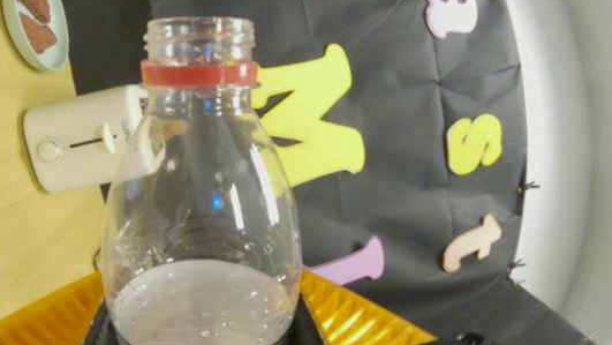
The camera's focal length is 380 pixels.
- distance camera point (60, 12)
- 0.546m.
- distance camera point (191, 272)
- 0.090m.
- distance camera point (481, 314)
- 1.244m.
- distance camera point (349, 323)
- 0.109m.
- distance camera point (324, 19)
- 0.894m.
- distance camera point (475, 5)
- 1.100m.
